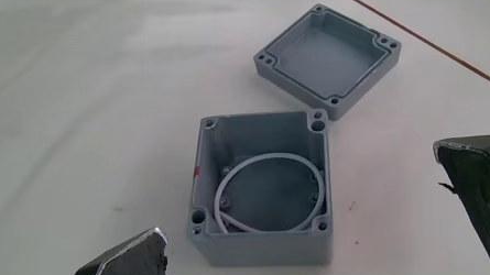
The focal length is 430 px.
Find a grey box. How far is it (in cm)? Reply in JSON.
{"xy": [327, 59], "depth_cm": 30.1}
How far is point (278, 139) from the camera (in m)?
0.24
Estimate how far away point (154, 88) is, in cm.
29.3
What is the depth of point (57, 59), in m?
0.32
